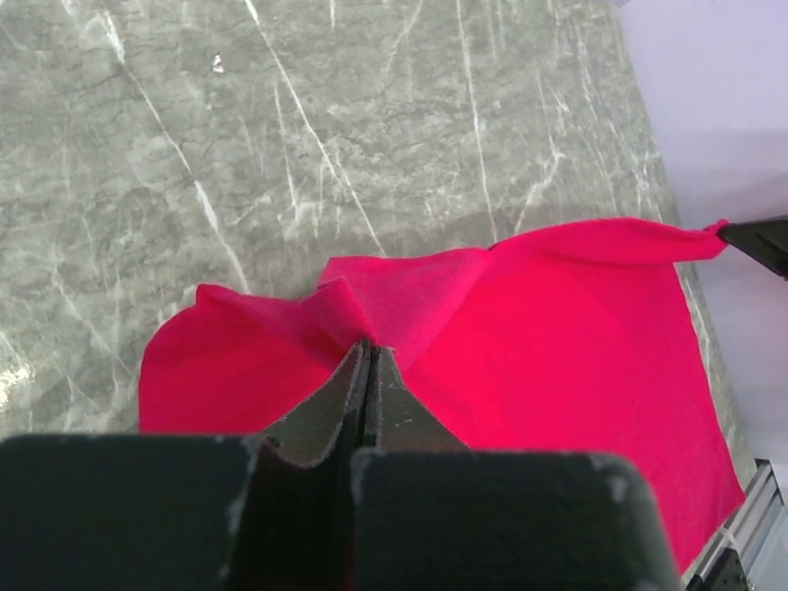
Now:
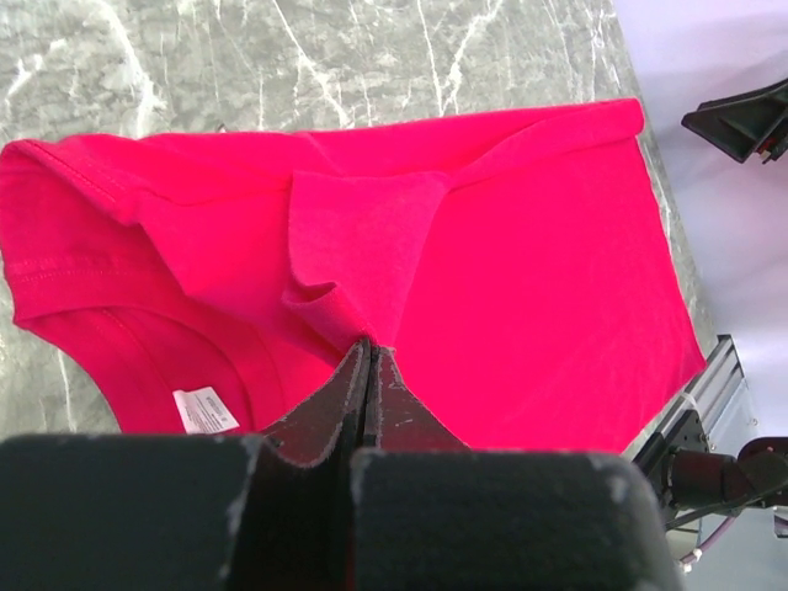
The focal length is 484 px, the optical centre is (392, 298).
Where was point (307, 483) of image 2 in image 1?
on the gripper
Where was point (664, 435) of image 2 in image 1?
[703, 578]
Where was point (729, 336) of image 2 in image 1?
[767, 462]
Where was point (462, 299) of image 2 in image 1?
hidden
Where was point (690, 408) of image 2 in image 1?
[729, 546]
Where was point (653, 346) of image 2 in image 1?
[691, 486]
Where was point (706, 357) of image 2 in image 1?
[744, 489]
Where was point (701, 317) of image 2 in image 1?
[739, 445]
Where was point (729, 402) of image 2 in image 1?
[769, 533]
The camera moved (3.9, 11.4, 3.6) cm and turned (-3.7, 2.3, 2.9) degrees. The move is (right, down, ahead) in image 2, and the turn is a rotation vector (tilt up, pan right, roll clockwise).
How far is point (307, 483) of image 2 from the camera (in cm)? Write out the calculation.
In image 1: it moves with the camera, so can't triangulate
Estimated depth ≈ 4.5 cm
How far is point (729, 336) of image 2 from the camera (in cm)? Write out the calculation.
In image 1: (767, 462)
Lens distortion: small
Corrected for the turn = (767, 462) rotated by (3.7, -2.3, -2.9) degrees = (737, 406)
Disparity in y = 406 - 336 = 70 px
Pixels from centre = 406 - 298 = 108 px
Depth = (focal length · move down - pixels from centre · move ahead) / disparity = (484 · 11.4 - 108 · 3.6) / 70 = (5517.6 - 388.8) / 70 = 5128.8 / 70 = 73.3 cm
